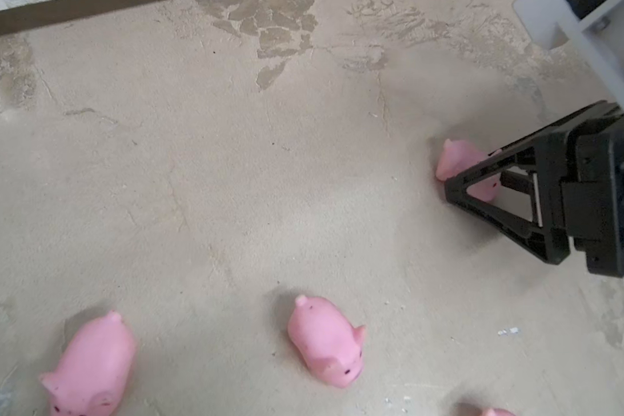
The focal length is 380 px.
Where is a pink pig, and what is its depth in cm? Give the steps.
Position in the image: (87, 381)
Edge pixels: (65, 350), (121, 397)
Size in the image = sqrt((121 - 65)^2 + (397 - 350)^2) = 73 px
True size ≈ 3.2 cm
Depth = focal length * true size / size in the image = 380 * 3.2 / 73 = 16.7 cm
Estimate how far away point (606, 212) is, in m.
0.173
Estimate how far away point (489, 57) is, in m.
0.354
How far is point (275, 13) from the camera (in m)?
0.323
